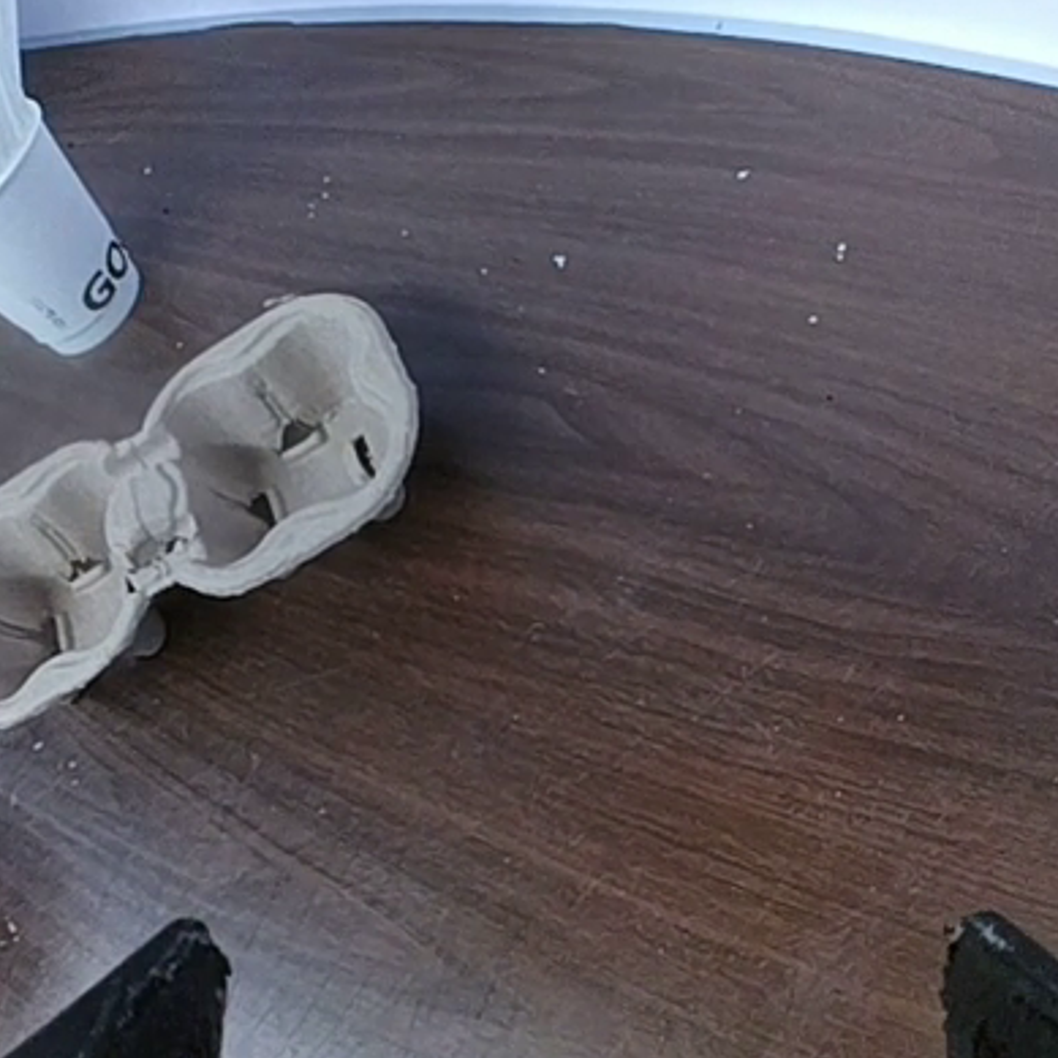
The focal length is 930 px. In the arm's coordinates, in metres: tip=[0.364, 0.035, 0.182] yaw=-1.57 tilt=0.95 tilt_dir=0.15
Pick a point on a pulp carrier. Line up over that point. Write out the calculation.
Pulp carrier: pixel (178, 512)
Spot straight below the gripper: (711, 971)
Error right in the image ≈ -0.169 m
Error up in the image ≈ 0.148 m
Image right, in the arm's axes = (cos(yaw), sin(yaw)) = (cos(-1.57), sin(-1.57)) = (0.001, -1.000)
Image up, in the arm's axes = (-sin(yaw), cos(yaw)) = (1.000, 0.001)
Move = error right · image right + error up · image up = -0.169 · (0.001, -1.000) + 0.148 · (1.000, 0.001) = (0.148, 0.169) m
Target = tip + move = (0.364, 0.035) + (0.148, 0.169) = (0.512, 0.204) m
Distance to move = √(0.148² + 0.169²) = 0.225 m
Lined up already (within 0.02 m)? 0.225 ≥ 0.02, so no
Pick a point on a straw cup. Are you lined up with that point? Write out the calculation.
Straw cup: pixel (28, 251)
Spot straight below the gripper: (711, 971)
Error right in the image ≈ -0.265 m
Error up in the image ≈ 0.272 m
Image right, in the arm's axes = (cos(yaw), sin(yaw)) = (cos(-1.57), sin(-1.57)) = (0.001, -1.000)
Image up, in the arm's axes = (-sin(yaw), cos(yaw)) = (1.000, 0.001)
Move = error right · image right + error up · image up = -0.265 · (0.001, -1.000) + 0.272 · (1.000, 0.001) = (0.272, 0.265) m
Target = tip + move = (0.364, 0.035) + (0.272, 0.265) = (0.636, 0.300) m
Distance to move = √(0.272² + 0.265²) = 0.380 m
Lined up (within 0.02 m)? 0.380 ≥ 0.02, so no
